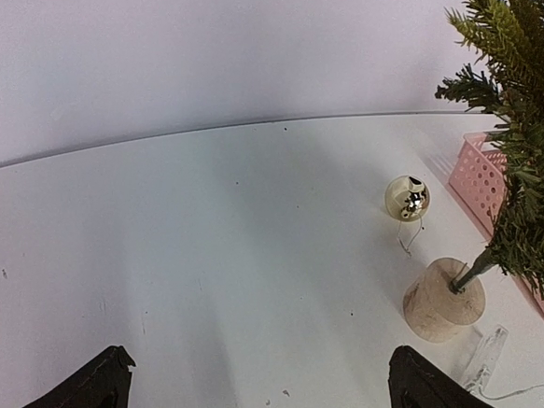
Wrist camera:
whats closer to the camera the spot at (174, 23) or the spot at (216, 107)
Reply in plain English. Answer: The spot at (174, 23) is closer to the camera.
I want to know how far the spot at (539, 203) is from the spot at (216, 107). Reply in plain English. Answer: roughly 43.2cm
So how far is the spot at (174, 23) from the spot at (288, 128)? Reply in plain English. Answer: Looks like 23.0cm.
Depth reading at the spot at (539, 203)? Reply in plain English. Answer: Looks like 11.6cm.
